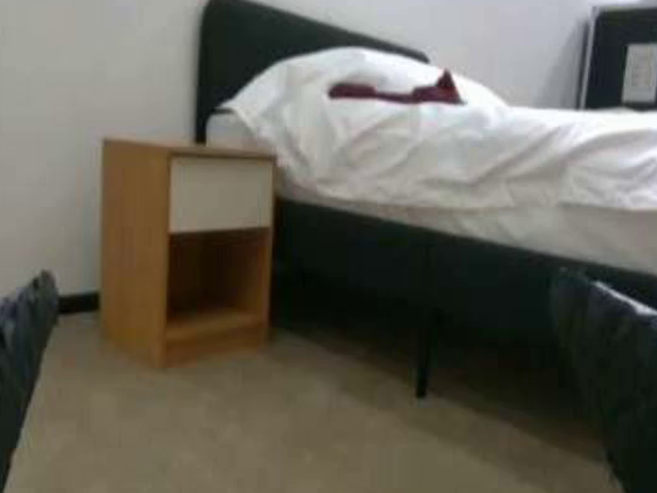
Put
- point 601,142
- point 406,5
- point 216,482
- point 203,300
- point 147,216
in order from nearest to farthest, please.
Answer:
point 216,482 < point 601,142 < point 147,216 < point 203,300 < point 406,5

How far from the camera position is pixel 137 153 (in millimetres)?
1587

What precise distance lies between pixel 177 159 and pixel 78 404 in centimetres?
51.3

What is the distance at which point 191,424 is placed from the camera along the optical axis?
1302mm

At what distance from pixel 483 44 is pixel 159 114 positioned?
216.0 cm

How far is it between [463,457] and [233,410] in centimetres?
51.3

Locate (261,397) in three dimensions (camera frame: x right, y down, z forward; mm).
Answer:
(-166, 278, 1480)

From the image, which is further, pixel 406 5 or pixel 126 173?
pixel 406 5

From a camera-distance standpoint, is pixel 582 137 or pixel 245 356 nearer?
pixel 582 137

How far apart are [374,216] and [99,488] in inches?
35.89

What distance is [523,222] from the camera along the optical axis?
139.5 centimetres

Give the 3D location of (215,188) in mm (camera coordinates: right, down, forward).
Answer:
(-308, -115, 1638)

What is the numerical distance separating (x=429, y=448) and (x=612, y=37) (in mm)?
3833

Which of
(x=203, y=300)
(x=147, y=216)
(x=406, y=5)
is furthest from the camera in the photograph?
(x=406, y=5)

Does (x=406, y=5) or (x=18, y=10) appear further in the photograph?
(x=406, y=5)

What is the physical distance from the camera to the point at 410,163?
158.9 centimetres

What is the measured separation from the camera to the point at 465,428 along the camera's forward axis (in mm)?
1461

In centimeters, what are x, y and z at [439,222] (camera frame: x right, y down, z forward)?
(26.5, -4.1, 153.5)

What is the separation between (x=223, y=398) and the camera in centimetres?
145.2

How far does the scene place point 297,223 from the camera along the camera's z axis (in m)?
1.844

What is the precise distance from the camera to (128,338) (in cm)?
164.1

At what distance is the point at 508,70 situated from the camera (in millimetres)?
3886

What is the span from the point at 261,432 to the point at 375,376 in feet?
1.573
